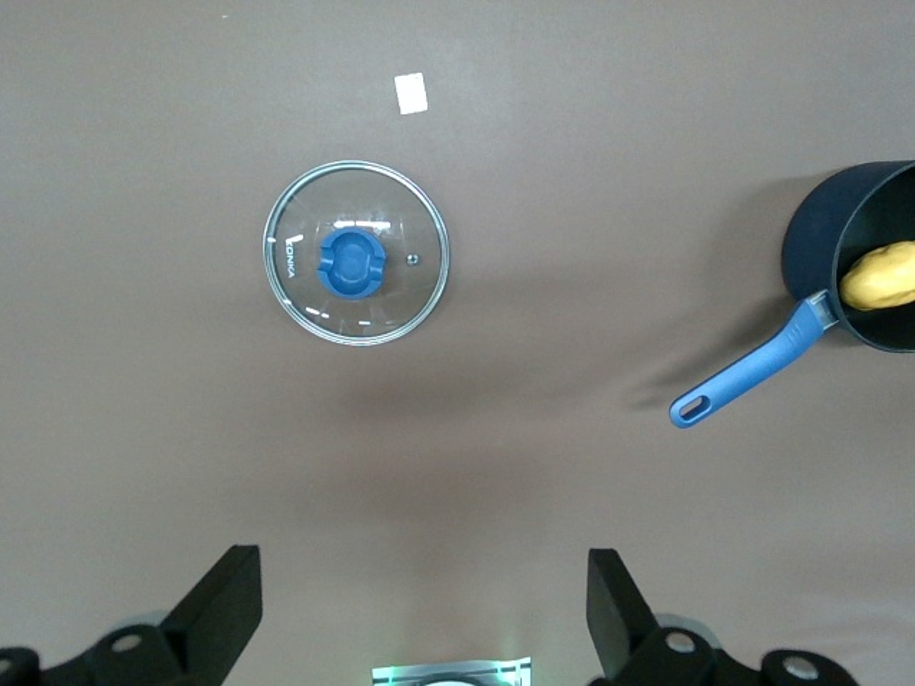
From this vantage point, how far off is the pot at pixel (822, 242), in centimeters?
48.1 centimeters.
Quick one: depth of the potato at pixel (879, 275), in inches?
18.8 inches.
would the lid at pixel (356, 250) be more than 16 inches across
No.
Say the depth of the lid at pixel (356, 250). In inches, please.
18.6 inches.
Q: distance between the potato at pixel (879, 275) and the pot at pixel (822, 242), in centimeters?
5.7 centimeters.
